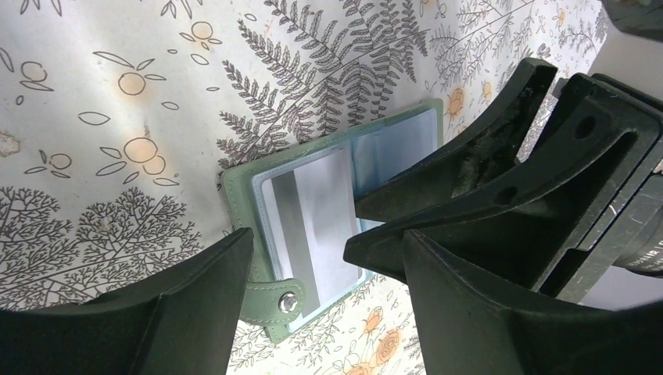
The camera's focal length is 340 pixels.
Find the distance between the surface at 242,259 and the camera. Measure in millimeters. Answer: 133 mm
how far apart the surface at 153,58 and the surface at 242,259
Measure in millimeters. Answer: 83 mm
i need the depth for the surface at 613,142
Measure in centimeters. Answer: 10 cm
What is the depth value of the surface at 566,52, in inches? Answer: 14 in
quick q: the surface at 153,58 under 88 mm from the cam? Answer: No
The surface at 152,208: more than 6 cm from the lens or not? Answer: Yes
